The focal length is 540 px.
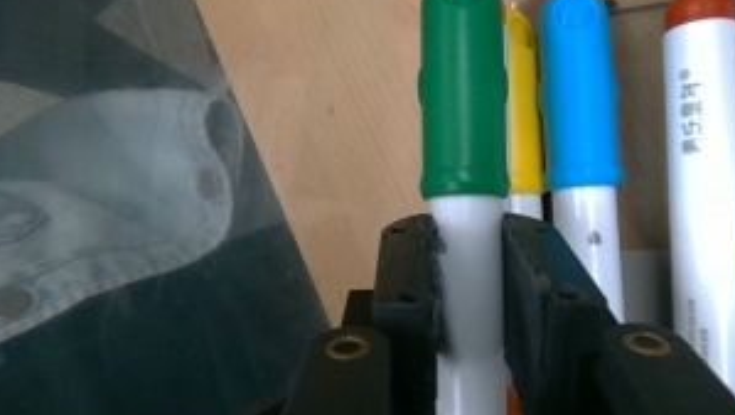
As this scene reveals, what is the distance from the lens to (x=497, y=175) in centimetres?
9.3

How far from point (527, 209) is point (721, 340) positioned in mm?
46

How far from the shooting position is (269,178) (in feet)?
0.61

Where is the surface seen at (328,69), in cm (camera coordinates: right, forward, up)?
(-1.2, 17.5, 4.4)

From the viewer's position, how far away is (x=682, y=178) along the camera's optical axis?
4.11 inches

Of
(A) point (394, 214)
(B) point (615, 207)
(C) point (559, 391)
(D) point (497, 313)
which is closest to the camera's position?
(C) point (559, 391)

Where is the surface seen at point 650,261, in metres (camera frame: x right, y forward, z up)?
(0.069, 0.124, -0.013)

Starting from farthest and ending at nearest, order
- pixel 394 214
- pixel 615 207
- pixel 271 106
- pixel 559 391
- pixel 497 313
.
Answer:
pixel 271 106
pixel 394 214
pixel 615 207
pixel 497 313
pixel 559 391

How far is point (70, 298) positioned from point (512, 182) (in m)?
0.18

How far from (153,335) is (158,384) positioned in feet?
0.06

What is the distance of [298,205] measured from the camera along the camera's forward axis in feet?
0.59

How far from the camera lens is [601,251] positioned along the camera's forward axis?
0.09 metres

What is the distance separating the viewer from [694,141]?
4.05 inches

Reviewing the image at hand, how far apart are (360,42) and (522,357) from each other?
119 mm

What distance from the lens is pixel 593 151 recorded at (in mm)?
110

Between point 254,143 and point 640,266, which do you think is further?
point 254,143

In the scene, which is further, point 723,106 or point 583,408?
point 723,106

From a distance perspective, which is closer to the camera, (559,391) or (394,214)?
(559,391)

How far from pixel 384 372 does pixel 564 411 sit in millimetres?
27

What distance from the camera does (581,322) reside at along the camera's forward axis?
0.07 m

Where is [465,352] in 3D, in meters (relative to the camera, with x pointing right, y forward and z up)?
(0.017, 0.089, -0.025)

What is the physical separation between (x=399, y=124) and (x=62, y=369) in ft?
0.49

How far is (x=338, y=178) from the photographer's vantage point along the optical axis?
172mm
